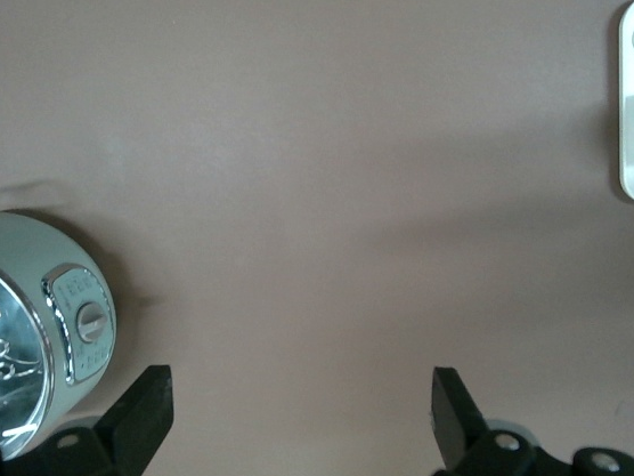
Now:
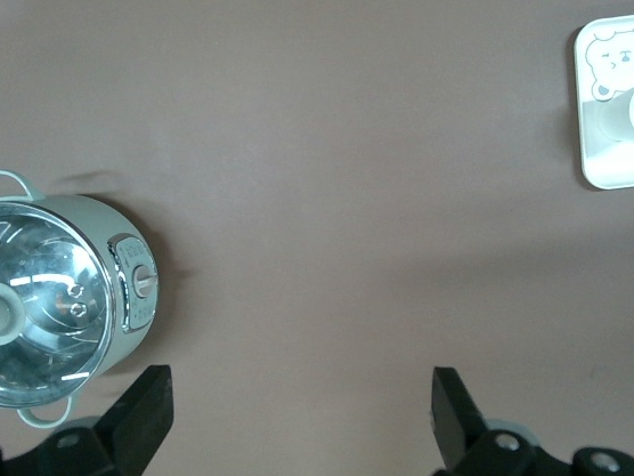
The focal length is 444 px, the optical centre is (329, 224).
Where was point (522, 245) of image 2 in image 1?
[545, 268]
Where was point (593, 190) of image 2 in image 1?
[633, 203]
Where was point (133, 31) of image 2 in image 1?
[70, 6]
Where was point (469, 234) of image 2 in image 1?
[482, 255]
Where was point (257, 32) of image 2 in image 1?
[224, 8]
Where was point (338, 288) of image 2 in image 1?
[327, 317]
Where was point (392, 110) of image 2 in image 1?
[393, 106]
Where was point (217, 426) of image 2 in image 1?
[191, 469]
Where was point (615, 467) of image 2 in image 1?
on the gripper
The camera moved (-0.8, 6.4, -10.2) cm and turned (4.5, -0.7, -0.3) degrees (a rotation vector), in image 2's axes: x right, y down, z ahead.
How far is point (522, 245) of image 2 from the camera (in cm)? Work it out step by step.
In image 1: (545, 268)
Lens distortion: small
Corrected for the turn = (545, 268) rotated by (-4.5, 0.7, 0.3) degrees = (554, 305)
Shift in y = 305 - 245 = 60 px
Pixels from centre = 305 - 224 = 81 px
Depth = (focal length * move down - pixels from centre * move ahead) / shift = (444 * 6.4 - 81 * (-10.2)) / 60 = (2841.6 - (-826.2)) / 60 = 3667.8 / 60 = 61.1 cm
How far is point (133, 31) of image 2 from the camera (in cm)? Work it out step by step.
In image 1: (70, 6)
Lens distortion: small
Corrected for the turn = (70, 6) rotated by (-4.5, 0.7, 0.3) degrees = (87, 48)
Shift in x = 87 - 133 = -46 px
Pixels from centre = 87 - 329 = -242 px
Depth = (focal length * move right - pixels from centre * move ahead) / shift = (444 * (-0.8) - (-242) * (-10.2)) / (-46) = (-355.2 - 2468.4) / (-46) = -2823.6 / (-46) = 61.4 cm
